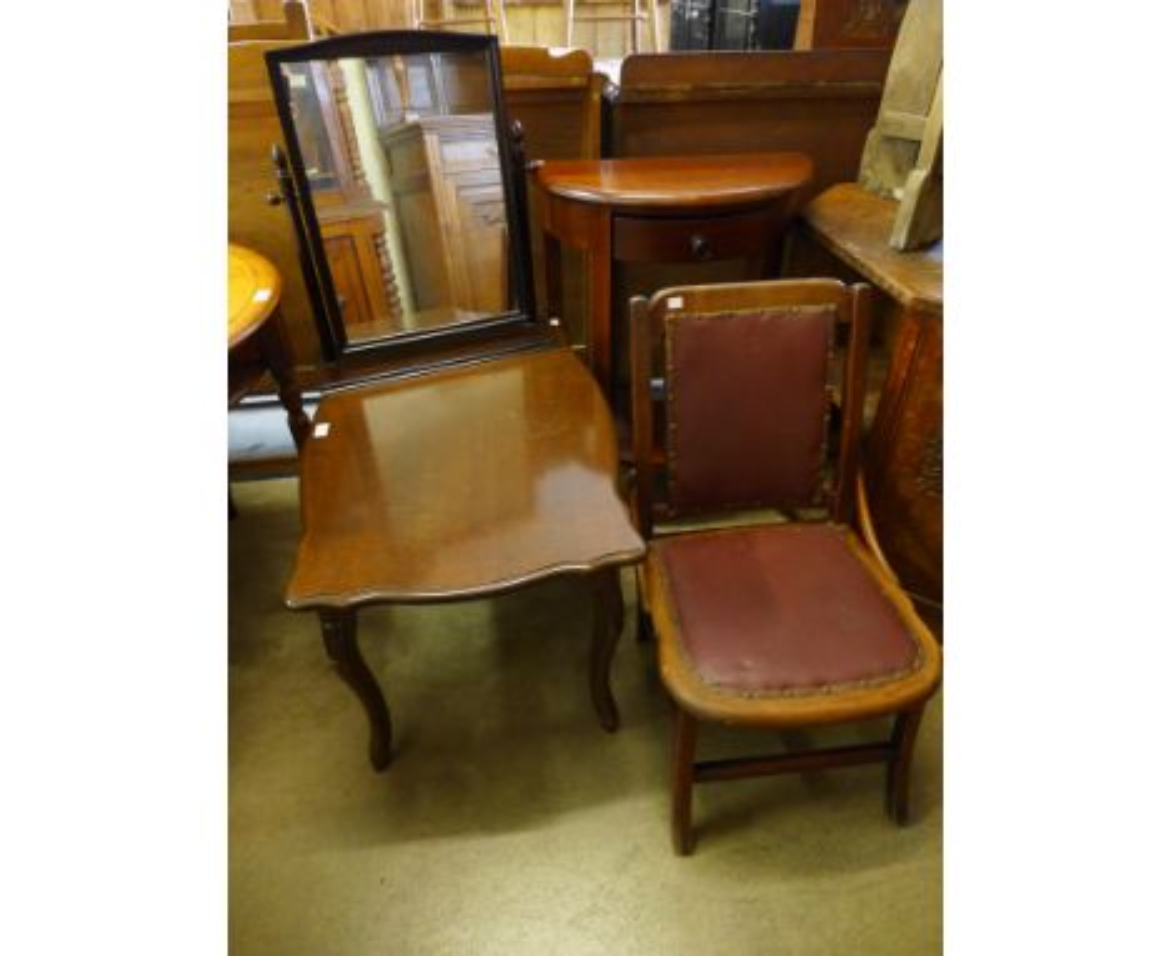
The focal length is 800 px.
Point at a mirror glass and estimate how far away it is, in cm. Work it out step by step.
Pixel: (404, 188)
Endpoints: (376, 56), (434, 329)
Apparent size = √((434 − 376)² + (329 − 56)²) = 279 px
Physical size ≈ 49.1 cm
Depth = focal length × physical size / apparent size = 800 × 49.1 / 279 = 140.8 cm
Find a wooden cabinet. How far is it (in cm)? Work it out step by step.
Pixel: (904, 384)
Endpoints: (854, 183), (934, 604)
Apparent size = √((934 − 854)² + (604 − 183)²) = 429 px
Physical size ≈ 74.8 cm
Depth = focal length × physical size / apparent size = 800 × 74.8 / 429 = 139.5 cm
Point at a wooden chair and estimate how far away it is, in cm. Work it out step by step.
Pixel: (776, 574)
Endpoints: (731, 289), (806, 769)
Apparent size = √((806 − 731)² + (769 − 289)²) = 486 px
Physical size ≈ 71.5 cm
Depth = focal length × physical size / apparent size = 800 × 71.5 / 486 = 117.7 cm
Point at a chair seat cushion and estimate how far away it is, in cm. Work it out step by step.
Pixel: (784, 611)
Endpoints: (659, 569), (919, 651)
Apparent size = √((919 − 659)² + (651 − 569)²) = 273 px
Physical size ≈ 38.6 cm
Depth = focal length × physical size / apparent size = 800 × 38.6 / 273 = 113.1 cm
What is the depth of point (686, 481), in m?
1.268
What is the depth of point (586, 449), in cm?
122.1
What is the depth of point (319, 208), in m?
1.357
